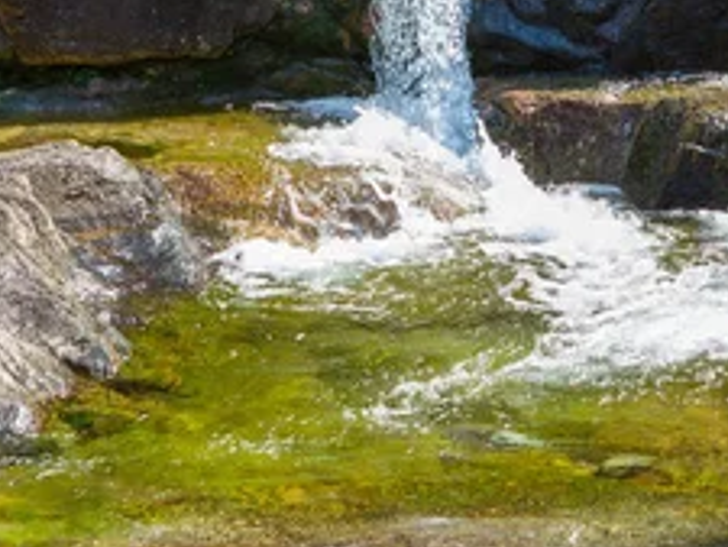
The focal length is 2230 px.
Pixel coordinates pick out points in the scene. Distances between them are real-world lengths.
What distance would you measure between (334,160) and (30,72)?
2338mm

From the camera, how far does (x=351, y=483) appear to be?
7766 mm

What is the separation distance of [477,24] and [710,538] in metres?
7.55

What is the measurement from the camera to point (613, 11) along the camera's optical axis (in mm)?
13952

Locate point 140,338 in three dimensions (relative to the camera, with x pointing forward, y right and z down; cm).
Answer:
(979, -97, 28)

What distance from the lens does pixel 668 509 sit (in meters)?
7.31

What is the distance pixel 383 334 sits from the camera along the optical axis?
32.3ft

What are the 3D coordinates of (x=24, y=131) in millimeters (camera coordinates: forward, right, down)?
(12626, -1912, -804)

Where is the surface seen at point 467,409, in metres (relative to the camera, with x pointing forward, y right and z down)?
(8.68, 0.40, 0.53)

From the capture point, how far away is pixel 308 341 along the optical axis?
9751mm

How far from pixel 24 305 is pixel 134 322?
87cm

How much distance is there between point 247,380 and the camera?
9.23 metres

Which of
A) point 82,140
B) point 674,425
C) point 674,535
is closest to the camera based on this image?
point 674,535

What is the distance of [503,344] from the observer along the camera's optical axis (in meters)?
9.63

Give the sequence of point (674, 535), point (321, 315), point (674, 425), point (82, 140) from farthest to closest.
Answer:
1. point (82, 140)
2. point (321, 315)
3. point (674, 425)
4. point (674, 535)

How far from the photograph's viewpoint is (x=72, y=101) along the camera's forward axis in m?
13.3

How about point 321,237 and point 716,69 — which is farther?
point 716,69

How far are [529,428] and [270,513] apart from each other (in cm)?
137

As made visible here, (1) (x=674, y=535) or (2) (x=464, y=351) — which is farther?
(2) (x=464, y=351)

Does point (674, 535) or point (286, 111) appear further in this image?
point (286, 111)

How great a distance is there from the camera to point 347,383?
910 cm

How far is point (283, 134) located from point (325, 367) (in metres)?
3.50

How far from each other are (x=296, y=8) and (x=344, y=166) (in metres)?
1.99
